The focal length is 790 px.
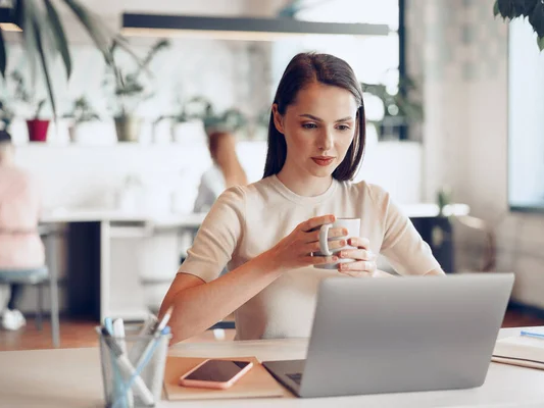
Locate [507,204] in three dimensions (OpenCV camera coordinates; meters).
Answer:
(1.63, 0.00, 5.50)

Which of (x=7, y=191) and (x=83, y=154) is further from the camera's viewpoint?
(x=83, y=154)

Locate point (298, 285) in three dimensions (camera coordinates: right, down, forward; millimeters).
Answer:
(55, 169, 1659)

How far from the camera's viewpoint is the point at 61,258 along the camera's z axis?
5.35 meters

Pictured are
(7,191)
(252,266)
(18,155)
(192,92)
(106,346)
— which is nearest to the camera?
(106,346)

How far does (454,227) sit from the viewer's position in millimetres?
6036

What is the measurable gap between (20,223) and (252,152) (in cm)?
186

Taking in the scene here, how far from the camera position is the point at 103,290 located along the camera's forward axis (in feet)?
16.6

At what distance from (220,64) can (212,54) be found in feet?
0.43

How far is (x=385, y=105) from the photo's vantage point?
5969 mm

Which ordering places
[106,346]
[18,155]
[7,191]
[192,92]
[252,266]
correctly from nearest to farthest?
1. [106,346]
2. [252,266]
3. [7,191]
4. [18,155]
5. [192,92]

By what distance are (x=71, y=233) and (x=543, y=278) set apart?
312 centimetres

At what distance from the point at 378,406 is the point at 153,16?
4359 mm

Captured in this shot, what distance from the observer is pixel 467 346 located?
114cm

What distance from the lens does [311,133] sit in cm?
162

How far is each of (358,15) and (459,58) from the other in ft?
4.79

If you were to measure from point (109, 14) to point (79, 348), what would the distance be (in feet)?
22.9

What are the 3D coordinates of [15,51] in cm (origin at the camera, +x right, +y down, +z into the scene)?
(-230, -137, 714)

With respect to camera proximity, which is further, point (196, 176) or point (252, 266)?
point (196, 176)

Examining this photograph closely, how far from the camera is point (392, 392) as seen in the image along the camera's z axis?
3.72 feet

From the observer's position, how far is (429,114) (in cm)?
604

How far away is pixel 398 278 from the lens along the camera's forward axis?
1.06 meters

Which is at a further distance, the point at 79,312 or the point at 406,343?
the point at 79,312
